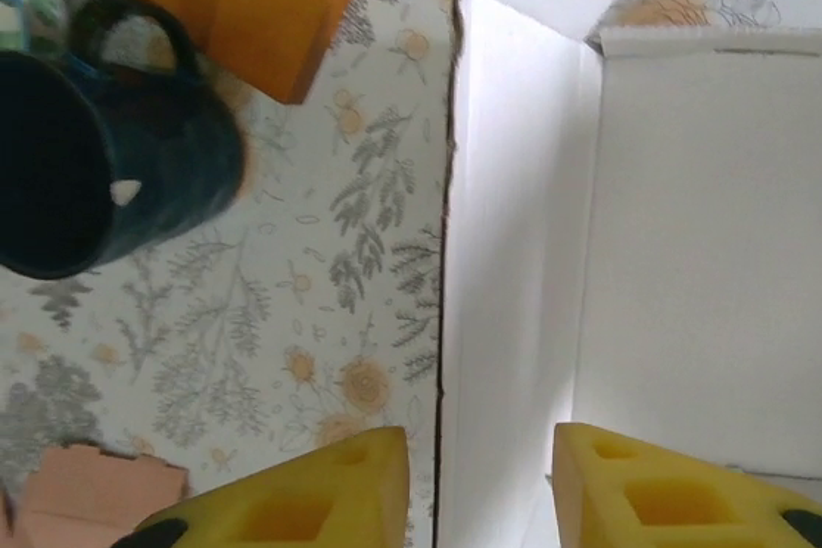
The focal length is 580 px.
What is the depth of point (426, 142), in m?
0.269
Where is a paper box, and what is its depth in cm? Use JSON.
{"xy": [696, 237], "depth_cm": 24.6}
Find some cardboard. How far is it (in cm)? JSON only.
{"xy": [86, 498], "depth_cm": 35.1}
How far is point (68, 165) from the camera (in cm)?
26.4
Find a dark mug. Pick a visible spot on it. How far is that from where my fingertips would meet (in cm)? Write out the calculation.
Where the fingertips would meet: pixel (483, 455), depth ≈ 9.3 cm
Dark mug: pixel (123, 156), depth ≈ 21.3 cm
Forward = object depth − fingertip depth = 21.3 − 9.3 = 12.0 cm
Right of the fingertips ≈ -13.3 cm
Down from the fingertips ≈ -6.5 cm
Distance = √(forward² + right² + down²) = √(12.0² + (-13.3)² + (-6.5)²) = 19.1 cm
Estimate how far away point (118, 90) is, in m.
0.222
